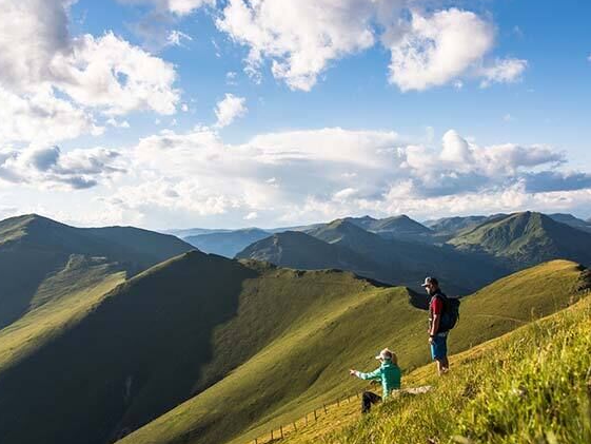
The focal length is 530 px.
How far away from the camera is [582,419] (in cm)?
357

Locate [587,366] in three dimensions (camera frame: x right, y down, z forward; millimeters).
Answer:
(2552, 1260, 4342)

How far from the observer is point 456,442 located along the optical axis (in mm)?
4703

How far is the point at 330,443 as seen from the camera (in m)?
9.57

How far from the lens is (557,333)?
21.4 ft

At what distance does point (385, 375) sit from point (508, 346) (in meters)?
9.65

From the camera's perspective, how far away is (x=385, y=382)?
1826 centimetres

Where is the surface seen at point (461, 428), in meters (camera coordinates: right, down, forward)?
(1.61, 1.98, 4.86)

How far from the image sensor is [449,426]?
211 inches

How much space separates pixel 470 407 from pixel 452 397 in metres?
2.18

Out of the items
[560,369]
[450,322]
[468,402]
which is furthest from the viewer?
[450,322]

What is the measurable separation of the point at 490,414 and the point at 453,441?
460mm

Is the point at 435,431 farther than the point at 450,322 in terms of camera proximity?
No

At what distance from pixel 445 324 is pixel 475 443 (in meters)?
14.4

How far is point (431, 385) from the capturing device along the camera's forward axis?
45.0 ft

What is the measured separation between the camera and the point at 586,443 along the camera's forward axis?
3.32 metres

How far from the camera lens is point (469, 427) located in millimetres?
4780

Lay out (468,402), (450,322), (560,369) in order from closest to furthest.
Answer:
(560,369) < (468,402) < (450,322)

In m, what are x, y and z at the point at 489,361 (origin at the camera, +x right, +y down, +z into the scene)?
(3.31, 2.37, 8.62)

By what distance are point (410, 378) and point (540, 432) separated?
49.1 metres

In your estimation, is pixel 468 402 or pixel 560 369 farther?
pixel 468 402

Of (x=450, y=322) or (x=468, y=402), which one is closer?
(x=468, y=402)

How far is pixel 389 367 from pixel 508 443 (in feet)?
48.8
